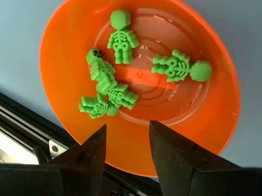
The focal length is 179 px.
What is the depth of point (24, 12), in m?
0.16
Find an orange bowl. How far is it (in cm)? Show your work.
Pixel: (215, 113)
Edges: (43, 87), (239, 87)
Apparent size = 239 - 43 = 196 px
Real size ≈ 11.2 cm
Depth = focal length · real size / apparent size = 179 · 11.2 / 196 = 10.2 cm
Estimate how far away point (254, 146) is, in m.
0.12
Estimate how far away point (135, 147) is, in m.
0.15
